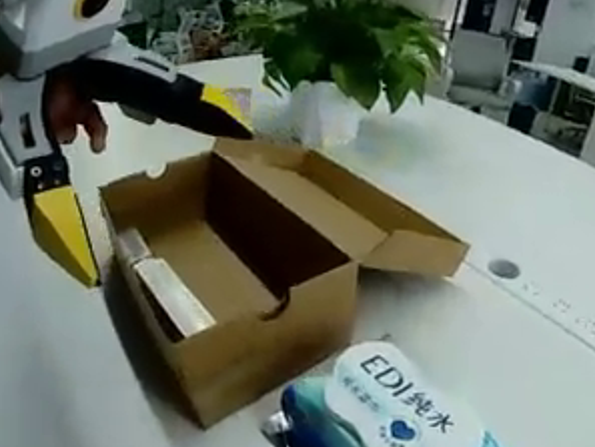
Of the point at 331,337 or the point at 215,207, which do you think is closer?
the point at 331,337

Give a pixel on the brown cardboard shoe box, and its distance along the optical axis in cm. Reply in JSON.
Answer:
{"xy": [255, 273], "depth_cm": 45.2}

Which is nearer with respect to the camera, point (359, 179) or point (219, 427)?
point (219, 427)

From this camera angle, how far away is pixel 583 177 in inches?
29.37

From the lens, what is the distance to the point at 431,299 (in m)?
0.412

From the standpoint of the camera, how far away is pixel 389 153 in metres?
0.771

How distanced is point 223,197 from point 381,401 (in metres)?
0.341

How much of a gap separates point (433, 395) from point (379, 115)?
854 millimetres

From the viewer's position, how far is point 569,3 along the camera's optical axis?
407.2cm

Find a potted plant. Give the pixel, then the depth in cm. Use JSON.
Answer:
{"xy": [345, 43], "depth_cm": 66.3}

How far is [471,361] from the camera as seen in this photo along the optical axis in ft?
1.103

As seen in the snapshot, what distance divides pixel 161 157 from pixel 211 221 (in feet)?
0.958

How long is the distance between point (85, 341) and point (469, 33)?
389.2 cm

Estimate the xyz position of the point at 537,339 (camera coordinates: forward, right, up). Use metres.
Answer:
(0.353, 0.232, -0.113)

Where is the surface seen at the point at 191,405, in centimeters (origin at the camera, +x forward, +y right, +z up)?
(28.3, -8.5, -12.5)

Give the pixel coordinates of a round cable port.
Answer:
[501, 267]

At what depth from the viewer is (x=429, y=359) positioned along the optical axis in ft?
1.121

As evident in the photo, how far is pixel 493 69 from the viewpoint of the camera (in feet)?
10.974

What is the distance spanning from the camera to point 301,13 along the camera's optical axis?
1.952ft

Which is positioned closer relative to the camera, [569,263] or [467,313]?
[467,313]
